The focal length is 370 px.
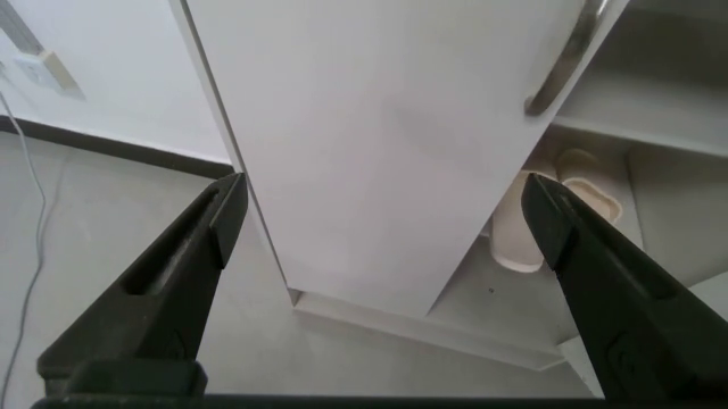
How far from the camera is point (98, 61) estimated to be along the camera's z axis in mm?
727

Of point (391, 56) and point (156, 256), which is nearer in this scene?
point (156, 256)

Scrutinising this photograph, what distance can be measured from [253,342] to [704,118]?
2.640 ft

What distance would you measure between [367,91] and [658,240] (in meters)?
0.468

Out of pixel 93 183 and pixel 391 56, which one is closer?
pixel 391 56

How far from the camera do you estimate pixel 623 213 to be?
55.4 cm

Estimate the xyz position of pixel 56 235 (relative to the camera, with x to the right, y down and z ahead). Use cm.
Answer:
(-73.8, 8.1, 88.6)

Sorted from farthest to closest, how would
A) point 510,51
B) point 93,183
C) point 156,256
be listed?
1. point 93,183
2. point 510,51
3. point 156,256

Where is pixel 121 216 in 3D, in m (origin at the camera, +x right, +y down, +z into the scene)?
(-0.596, 0.035, 0.910)

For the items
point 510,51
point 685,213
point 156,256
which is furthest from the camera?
point 685,213

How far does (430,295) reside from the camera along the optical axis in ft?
1.951

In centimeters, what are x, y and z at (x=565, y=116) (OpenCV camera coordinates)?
(18.0, -7.7, 32.8)

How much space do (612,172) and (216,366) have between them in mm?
822

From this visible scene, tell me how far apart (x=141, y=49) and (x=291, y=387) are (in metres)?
0.711

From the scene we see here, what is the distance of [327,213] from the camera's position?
1.443 feet

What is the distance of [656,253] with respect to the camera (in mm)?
491

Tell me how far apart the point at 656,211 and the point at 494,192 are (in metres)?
0.330

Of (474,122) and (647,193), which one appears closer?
(474,122)

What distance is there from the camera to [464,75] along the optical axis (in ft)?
0.826

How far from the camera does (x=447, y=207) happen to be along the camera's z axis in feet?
1.252

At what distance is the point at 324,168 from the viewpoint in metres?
0.369

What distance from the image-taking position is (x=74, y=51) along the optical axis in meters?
0.720

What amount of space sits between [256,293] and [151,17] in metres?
0.573
